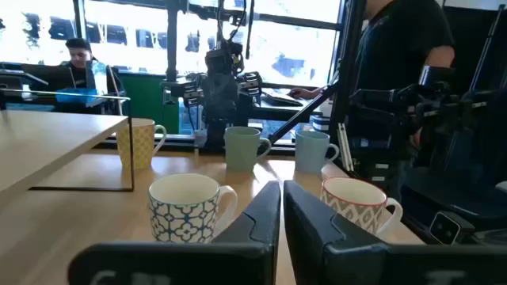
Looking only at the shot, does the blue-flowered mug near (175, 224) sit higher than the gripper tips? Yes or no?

No

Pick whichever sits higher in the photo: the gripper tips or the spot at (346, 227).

The gripper tips

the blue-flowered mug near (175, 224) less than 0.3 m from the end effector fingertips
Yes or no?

Yes

